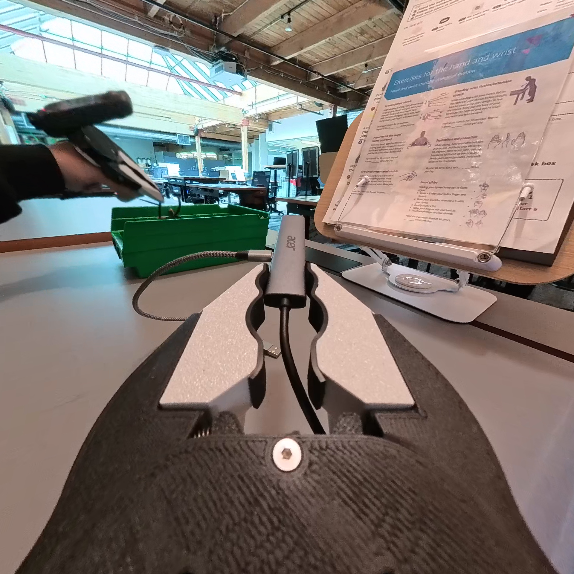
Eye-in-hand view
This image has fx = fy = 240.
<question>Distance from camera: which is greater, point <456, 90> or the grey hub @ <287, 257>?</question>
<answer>point <456, 90></answer>
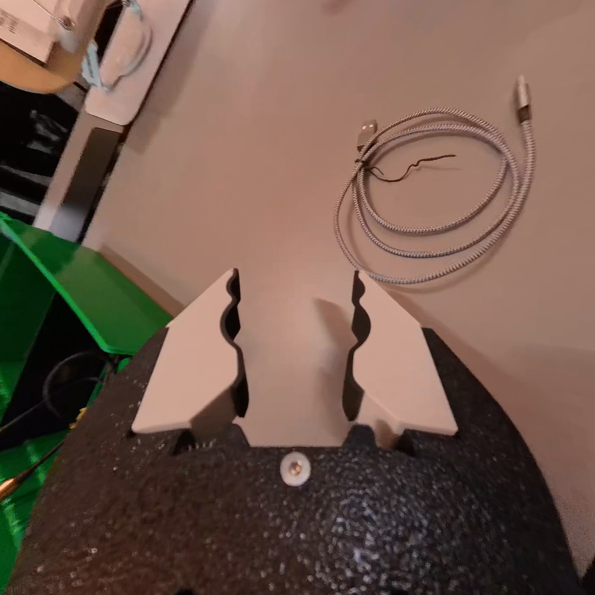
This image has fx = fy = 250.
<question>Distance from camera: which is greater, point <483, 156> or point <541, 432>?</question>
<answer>point <483, 156></answer>
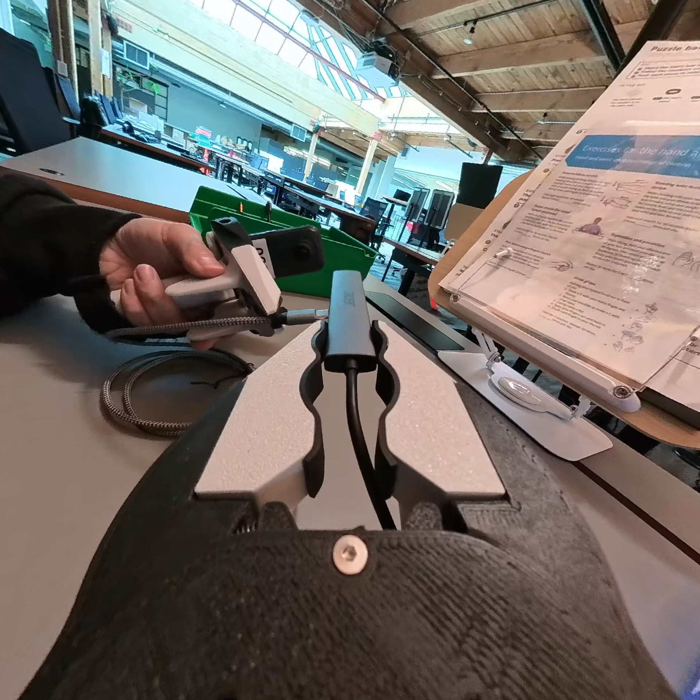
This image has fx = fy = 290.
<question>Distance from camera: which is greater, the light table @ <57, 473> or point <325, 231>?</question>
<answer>point <325, 231></answer>
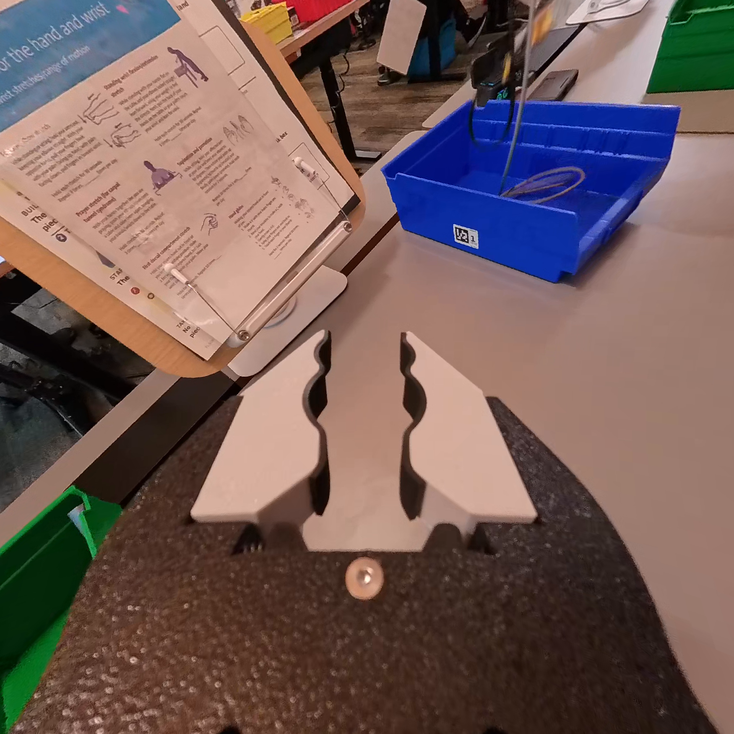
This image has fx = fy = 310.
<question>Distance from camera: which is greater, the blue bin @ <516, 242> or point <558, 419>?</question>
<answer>blue bin @ <516, 242></answer>
